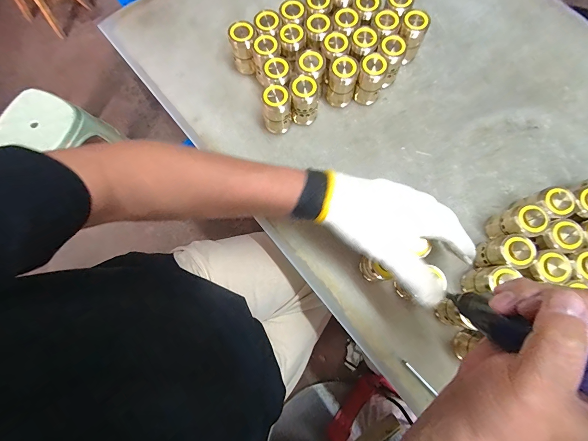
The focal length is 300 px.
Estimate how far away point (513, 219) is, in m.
0.35
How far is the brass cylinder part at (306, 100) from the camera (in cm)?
41.7
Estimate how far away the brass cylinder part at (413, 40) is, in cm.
43.7
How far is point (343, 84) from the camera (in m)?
0.41
